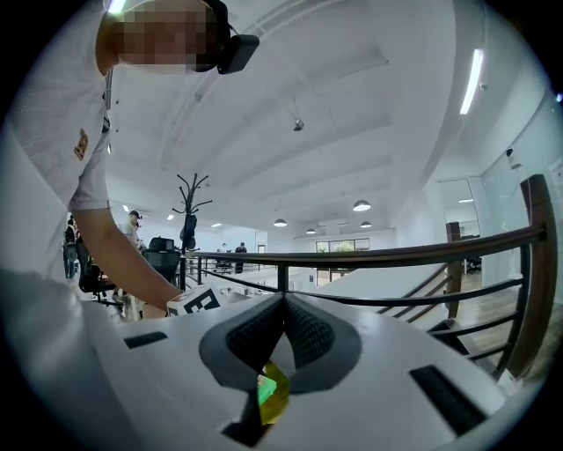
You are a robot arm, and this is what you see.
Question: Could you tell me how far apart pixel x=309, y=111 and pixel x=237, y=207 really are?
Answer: 6.10 metres

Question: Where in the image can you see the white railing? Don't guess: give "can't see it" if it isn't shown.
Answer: can't see it

